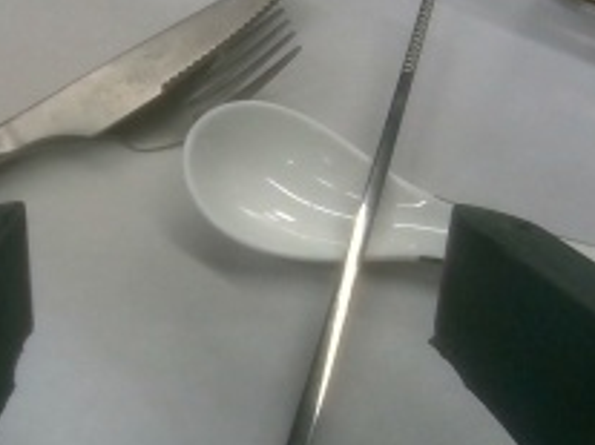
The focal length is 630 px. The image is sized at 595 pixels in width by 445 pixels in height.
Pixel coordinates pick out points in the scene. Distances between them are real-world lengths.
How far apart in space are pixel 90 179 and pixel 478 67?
0.419 feet

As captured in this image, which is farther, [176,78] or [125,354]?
[176,78]

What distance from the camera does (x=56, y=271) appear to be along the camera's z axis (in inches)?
6.65

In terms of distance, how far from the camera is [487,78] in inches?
8.23

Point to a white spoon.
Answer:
(265, 176)

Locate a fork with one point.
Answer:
[237, 67]

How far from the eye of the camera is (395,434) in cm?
15.8

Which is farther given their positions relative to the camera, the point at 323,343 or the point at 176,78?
the point at 176,78

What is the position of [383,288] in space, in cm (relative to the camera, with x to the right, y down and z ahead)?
(2.2, 1.7, 17.4)

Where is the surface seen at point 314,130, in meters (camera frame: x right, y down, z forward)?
(0.004, -0.026, 0.178)

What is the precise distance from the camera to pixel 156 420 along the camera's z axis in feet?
0.504

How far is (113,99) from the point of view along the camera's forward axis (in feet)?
0.596

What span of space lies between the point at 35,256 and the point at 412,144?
0.116 meters

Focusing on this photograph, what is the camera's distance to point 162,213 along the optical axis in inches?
7.07

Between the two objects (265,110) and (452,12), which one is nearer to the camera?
(265,110)

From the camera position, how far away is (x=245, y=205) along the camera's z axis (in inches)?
6.53

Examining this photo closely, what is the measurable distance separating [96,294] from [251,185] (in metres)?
0.052

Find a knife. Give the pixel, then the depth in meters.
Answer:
[44,119], 0.177 meters

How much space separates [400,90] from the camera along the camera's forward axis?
201 mm

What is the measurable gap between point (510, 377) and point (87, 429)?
4.14 inches
